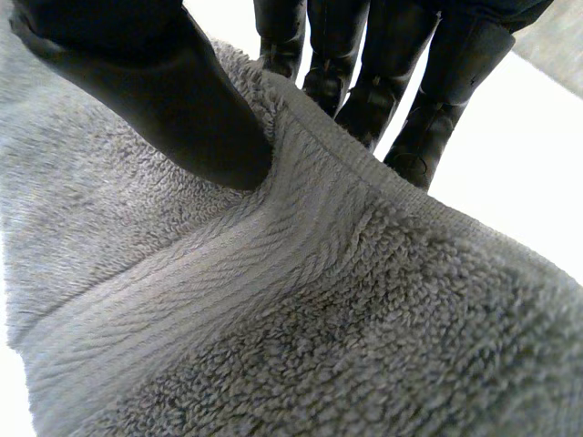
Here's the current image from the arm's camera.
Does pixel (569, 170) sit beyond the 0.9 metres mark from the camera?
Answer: nope
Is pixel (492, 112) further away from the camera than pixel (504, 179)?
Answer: yep
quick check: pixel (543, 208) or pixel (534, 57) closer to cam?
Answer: pixel (543, 208)
